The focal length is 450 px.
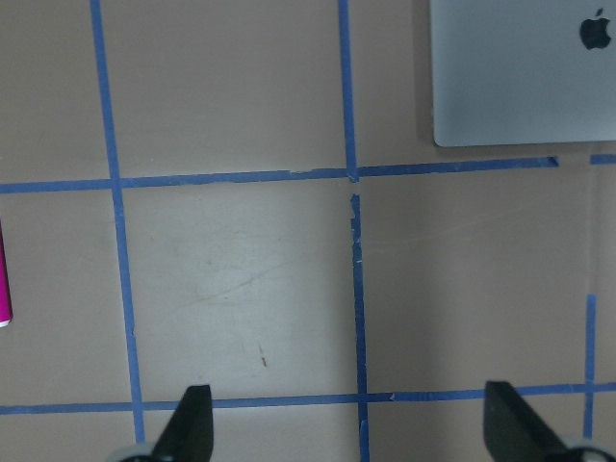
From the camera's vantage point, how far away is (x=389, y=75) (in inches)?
17.31

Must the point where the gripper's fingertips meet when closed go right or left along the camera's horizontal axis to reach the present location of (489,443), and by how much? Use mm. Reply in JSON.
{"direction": "right", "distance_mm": 44}

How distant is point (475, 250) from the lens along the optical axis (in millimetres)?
459

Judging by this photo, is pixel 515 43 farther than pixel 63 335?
No

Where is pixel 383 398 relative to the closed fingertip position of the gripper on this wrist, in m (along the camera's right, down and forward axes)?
(0.066, 0.121, 0.319)

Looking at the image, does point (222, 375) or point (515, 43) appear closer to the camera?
point (515, 43)

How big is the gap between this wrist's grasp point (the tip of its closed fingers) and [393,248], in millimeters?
311

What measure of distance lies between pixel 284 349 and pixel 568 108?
0.37 m

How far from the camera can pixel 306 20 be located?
0.43m

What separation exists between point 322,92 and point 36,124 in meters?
0.29

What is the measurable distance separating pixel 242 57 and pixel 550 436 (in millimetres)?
416

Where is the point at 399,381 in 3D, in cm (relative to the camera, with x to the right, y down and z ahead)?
(9.6, 15.9, 47.8)

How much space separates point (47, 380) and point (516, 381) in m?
0.50

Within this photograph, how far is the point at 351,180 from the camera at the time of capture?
17.80 inches

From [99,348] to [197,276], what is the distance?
5.23 inches

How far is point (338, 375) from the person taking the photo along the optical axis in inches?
18.79

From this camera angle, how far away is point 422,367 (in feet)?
1.56

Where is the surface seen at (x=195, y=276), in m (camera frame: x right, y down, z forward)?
(-0.119, 0.046, 0.465)

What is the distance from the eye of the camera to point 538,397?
0.48 m

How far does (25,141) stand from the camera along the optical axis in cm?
44.8

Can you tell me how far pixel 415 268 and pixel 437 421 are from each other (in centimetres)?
17.1

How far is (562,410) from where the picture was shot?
480 mm

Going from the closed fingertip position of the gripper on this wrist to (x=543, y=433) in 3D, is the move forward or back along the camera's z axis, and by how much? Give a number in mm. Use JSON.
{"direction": "back", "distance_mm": 48}

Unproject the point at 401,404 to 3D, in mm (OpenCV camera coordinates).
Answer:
(98, 185, 481)
